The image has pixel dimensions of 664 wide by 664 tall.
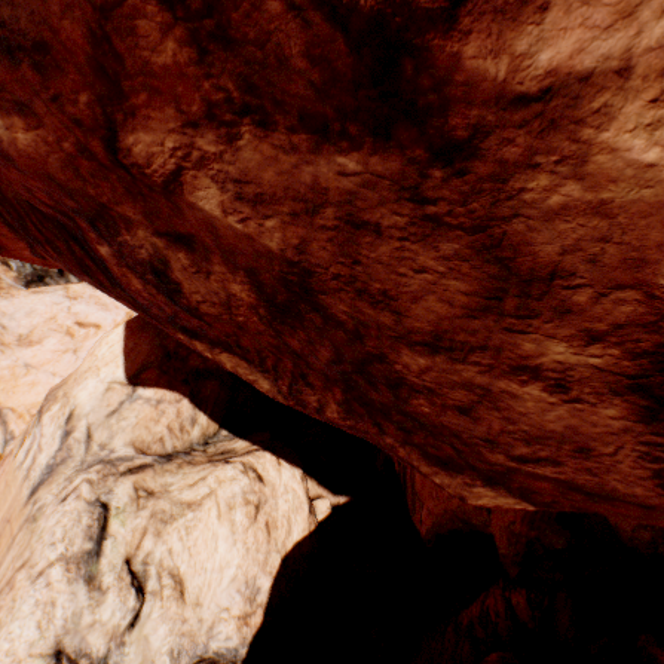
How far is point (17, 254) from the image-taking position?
16.4 feet

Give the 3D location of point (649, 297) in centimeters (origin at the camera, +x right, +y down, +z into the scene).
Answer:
(98, -11, 144)

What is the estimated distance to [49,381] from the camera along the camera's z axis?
48.4 ft

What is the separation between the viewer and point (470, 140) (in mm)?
1272

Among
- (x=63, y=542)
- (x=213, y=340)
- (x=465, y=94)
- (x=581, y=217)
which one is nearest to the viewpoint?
(x=465, y=94)

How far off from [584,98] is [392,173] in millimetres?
575

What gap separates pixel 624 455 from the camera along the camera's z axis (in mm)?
2179

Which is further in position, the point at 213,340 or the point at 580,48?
the point at 213,340

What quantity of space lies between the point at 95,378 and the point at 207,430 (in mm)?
3091

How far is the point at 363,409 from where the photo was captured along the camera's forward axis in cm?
362

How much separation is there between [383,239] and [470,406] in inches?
43.5

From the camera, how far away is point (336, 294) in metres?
2.14

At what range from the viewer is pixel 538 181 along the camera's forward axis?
1.27 meters

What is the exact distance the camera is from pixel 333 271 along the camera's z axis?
200cm

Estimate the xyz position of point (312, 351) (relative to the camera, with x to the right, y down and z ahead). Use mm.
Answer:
(-117, 108, 2935)

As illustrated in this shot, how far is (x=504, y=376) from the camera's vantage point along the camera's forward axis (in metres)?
2.05

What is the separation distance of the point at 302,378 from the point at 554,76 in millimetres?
2975

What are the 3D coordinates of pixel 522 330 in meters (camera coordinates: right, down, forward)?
(0.71, -0.01, 1.77)

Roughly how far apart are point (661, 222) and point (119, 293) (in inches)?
146

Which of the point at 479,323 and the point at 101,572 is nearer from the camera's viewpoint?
the point at 479,323

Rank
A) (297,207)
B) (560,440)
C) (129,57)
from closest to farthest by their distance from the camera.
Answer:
(129,57)
(297,207)
(560,440)

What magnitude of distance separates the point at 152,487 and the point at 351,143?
10.6 meters
